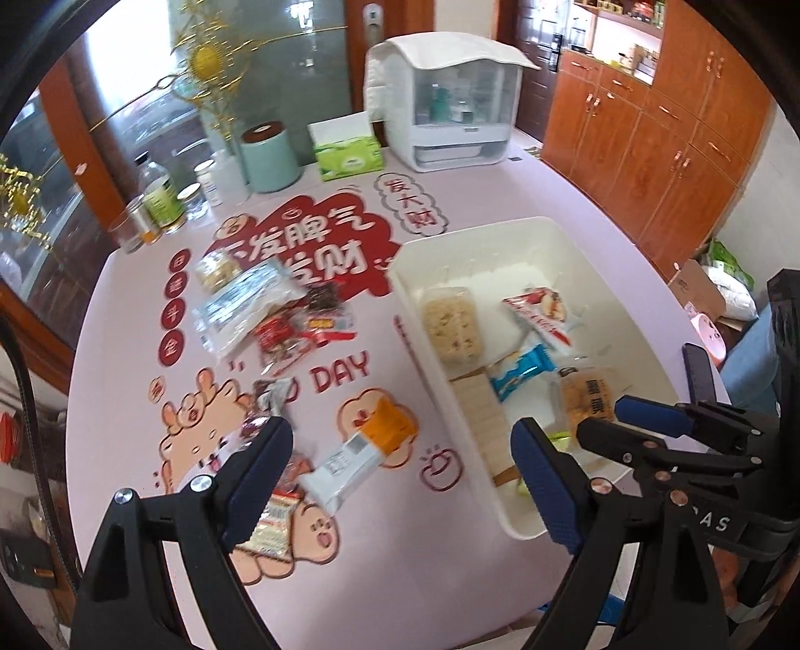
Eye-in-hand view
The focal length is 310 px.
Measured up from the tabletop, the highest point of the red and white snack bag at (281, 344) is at 3.1cm.
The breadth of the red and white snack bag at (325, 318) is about 7.0cm.
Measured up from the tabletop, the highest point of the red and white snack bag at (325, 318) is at 2.3cm.
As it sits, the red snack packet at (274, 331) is 3.1cm tall.
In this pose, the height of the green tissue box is 6.7cm.
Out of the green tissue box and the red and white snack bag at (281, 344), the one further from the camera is the green tissue box.
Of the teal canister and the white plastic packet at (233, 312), the teal canister is taller.
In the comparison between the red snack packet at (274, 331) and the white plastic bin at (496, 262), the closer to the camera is the red snack packet.
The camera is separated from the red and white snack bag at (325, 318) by 37.1cm.
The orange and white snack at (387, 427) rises 2.0cm from the tabletop.
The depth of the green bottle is 44.2cm.
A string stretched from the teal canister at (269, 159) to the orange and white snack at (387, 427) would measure 53.1cm.
